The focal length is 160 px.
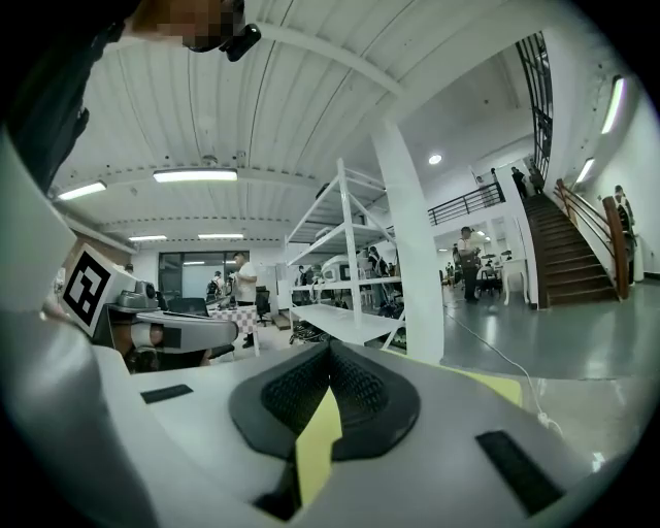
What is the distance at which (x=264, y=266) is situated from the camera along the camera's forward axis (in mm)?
5281

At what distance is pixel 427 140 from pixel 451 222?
3.286 m

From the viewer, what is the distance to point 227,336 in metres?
0.134

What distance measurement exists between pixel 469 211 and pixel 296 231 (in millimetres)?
6463

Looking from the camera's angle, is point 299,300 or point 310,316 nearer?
point 310,316

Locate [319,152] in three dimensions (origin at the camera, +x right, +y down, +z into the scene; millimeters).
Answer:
(-171, -1616, 1951)

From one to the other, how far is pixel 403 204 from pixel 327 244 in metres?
0.823

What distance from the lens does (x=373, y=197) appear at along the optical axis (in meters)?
1.509

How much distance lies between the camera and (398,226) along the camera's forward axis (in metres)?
1.189

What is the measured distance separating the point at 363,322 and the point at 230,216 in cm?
388.3

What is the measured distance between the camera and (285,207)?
3.476 metres

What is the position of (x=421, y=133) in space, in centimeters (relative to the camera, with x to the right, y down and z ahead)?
(260.5, -379.4, 334.0)

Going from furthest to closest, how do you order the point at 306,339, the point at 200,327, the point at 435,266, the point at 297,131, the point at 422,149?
1. the point at 422,149
2. the point at 306,339
3. the point at 297,131
4. the point at 435,266
5. the point at 200,327

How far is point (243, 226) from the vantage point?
3.951 metres

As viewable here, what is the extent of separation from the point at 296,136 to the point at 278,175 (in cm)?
77.4

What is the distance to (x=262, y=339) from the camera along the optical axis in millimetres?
2870

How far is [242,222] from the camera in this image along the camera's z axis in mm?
3730

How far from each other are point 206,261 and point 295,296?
3.479 m

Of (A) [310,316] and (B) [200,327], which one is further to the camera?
(A) [310,316]

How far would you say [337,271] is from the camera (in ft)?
4.373

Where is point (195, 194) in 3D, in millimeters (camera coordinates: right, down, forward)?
(-2617, -1357, 2296)

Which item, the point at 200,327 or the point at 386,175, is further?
the point at 386,175

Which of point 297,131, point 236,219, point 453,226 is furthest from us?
point 453,226
